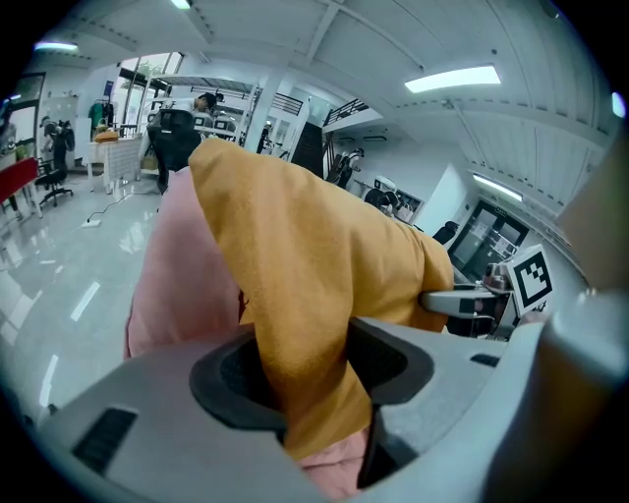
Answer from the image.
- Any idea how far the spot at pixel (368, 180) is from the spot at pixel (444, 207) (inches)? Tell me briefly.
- Going straight from the spot at pixel (368, 180) to the spot at pixel (444, 207) covers 92.9 in.
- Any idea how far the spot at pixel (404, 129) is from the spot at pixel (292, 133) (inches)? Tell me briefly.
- Going straight from the spot at pixel (404, 129) to the spot at pixel (292, 133) covers 169.9 in.
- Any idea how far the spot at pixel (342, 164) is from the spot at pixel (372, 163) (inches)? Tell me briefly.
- Going straight from the spot at pixel (342, 164) to the spot at pixel (372, 163) covers 43.6 in.
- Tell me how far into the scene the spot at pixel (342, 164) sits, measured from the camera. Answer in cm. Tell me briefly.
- Looking through the camera, the spot at pixel (342, 164) is about 387.3 cm away.
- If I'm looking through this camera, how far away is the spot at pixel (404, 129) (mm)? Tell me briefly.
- Seen from the camera, the spot at pixel (404, 129) lies at a depth of 2565 mm.
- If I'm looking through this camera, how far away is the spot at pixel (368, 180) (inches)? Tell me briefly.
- The camera is separated from the spot at pixel (368, 180) by 167.6 in.
